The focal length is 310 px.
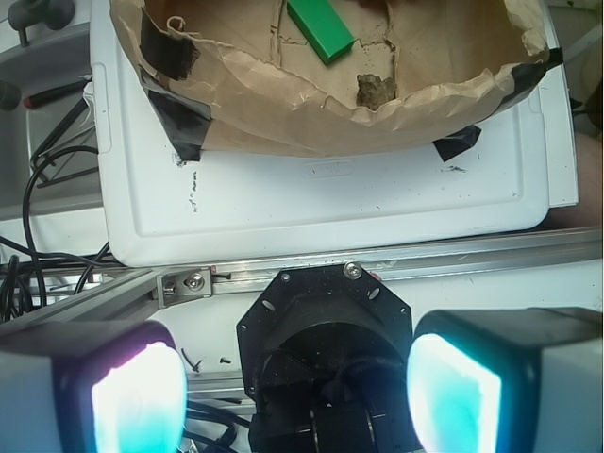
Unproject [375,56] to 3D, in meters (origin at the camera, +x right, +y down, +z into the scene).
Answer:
(0.072, -0.143, 0.248)

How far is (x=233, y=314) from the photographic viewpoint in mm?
297

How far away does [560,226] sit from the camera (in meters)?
0.276

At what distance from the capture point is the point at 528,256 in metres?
0.271

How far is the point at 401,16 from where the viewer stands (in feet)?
0.786

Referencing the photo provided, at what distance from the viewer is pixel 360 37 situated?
0.249m

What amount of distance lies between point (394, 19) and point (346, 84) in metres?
0.065

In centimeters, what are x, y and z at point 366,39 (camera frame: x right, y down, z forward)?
(6.6, -15.8, 24.8)

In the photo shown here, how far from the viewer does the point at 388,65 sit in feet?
0.813

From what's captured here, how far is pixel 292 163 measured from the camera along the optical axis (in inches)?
10.74

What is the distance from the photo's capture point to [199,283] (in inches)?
10.96
